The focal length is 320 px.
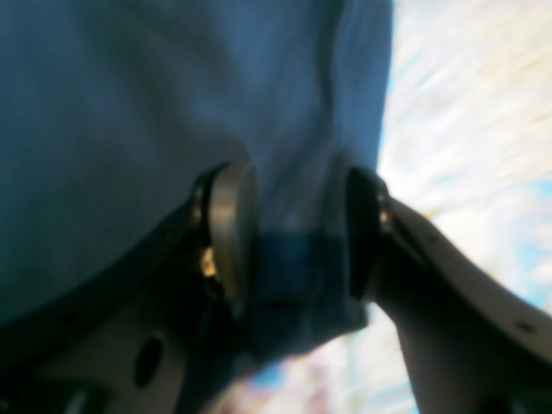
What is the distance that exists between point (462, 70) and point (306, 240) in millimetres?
111

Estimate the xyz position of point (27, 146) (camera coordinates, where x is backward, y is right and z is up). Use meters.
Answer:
(-0.111, -0.083, 0.020)

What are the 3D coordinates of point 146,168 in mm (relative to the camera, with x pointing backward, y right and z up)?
(-116, -46, 14)

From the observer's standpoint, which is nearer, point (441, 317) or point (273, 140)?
point (441, 317)

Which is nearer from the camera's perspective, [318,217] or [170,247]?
[170,247]

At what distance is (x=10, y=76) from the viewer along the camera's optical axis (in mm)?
110

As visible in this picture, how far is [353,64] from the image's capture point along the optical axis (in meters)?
0.12

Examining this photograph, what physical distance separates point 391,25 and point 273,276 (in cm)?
12.2

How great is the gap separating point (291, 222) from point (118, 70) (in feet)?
0.27

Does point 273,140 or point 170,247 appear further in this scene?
point 273,140

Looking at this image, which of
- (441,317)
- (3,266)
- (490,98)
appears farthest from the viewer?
(490,98)

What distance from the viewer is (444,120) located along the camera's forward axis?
5.52 inches

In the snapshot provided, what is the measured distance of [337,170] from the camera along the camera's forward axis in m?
0.12

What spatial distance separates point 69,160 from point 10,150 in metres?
0.02

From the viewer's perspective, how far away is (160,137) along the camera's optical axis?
0.12m

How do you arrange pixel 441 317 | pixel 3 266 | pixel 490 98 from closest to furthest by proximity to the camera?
pixel 441 317 < pixel 3 266 < pixel 490 98

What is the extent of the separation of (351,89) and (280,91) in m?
0.03

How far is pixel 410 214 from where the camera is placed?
0.08 metres

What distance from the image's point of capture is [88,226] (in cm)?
11.3

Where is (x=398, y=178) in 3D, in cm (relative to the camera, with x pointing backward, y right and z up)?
(-13.6, 5.4, 1.3)

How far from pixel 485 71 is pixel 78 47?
6.77 inches

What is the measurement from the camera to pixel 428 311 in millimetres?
68

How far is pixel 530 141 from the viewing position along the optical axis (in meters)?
0.14
